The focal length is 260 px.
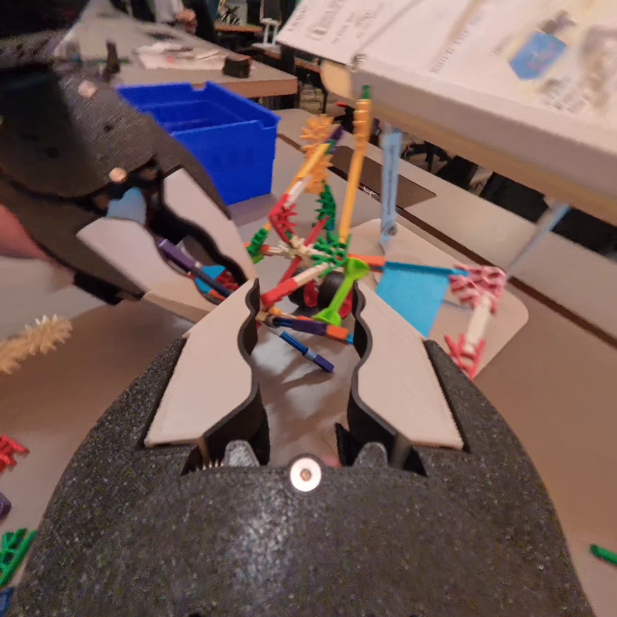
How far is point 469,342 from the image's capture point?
118 mm

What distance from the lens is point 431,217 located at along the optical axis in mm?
406

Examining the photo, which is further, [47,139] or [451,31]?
[451,31]

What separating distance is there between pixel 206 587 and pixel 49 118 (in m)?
0.187

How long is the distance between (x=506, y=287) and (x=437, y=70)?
0.245 metres

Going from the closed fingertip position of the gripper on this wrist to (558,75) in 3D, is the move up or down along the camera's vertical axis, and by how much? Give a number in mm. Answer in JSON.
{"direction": "up", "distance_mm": 113}

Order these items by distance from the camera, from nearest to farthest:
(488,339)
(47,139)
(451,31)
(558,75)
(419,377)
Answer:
(419,377)
(47,139)
(558,75)
(451,31)
(488,339)

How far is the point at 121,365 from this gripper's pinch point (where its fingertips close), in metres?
0.180

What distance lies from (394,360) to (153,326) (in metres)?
0.235

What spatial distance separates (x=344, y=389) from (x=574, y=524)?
167mm

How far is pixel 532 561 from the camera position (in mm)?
44

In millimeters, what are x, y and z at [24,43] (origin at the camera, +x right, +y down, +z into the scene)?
(-103, -96, 94)

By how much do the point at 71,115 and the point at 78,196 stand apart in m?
0.040

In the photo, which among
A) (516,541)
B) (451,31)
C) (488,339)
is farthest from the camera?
(488,339)

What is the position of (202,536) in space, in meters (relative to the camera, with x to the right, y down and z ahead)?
(-0.018, 0.038, 0.043)

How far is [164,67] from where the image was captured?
0.654 metres

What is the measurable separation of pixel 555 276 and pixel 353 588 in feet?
1.432

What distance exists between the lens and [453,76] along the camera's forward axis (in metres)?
0.172

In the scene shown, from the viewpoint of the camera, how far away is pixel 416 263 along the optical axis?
0.319 meters

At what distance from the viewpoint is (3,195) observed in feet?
0.369

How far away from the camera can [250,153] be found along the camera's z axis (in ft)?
1.139

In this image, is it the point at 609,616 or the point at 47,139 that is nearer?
the point at 47,139

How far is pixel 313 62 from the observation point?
1926mm

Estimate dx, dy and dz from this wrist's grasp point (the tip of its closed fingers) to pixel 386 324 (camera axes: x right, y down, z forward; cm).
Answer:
(2.9, 2.1, -5.3)

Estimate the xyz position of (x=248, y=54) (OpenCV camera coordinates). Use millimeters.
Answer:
(-522, -2222, 2267)

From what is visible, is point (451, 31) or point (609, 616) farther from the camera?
point (451, 31)

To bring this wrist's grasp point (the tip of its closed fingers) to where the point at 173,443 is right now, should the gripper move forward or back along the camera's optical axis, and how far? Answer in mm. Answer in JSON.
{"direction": "back", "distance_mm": 92}
